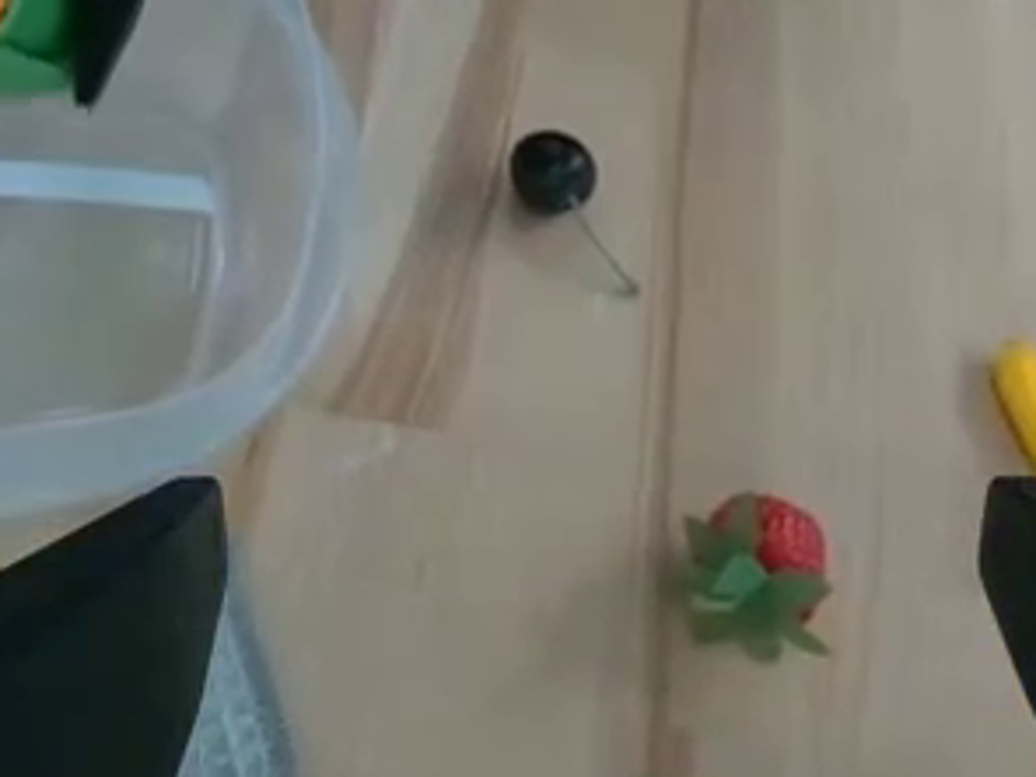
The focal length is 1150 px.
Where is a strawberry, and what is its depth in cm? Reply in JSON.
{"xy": [757, 544], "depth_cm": 25.9}
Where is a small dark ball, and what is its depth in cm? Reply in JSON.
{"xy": [554, 166], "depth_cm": 32.5}
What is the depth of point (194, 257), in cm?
30.9
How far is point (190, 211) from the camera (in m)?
0.32
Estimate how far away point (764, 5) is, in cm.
40.3
